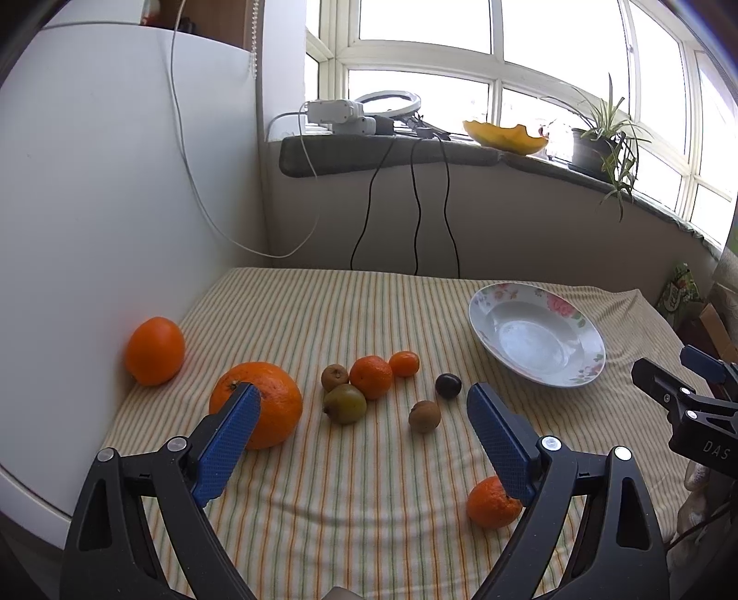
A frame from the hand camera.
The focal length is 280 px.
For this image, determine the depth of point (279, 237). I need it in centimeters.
57.5 cm
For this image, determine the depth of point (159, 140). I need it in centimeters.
22.0 cm
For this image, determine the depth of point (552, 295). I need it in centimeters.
32.1 cm
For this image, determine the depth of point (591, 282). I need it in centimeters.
55.0 cm
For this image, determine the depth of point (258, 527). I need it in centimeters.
13.7 cm
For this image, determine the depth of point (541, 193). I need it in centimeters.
45.8 cm
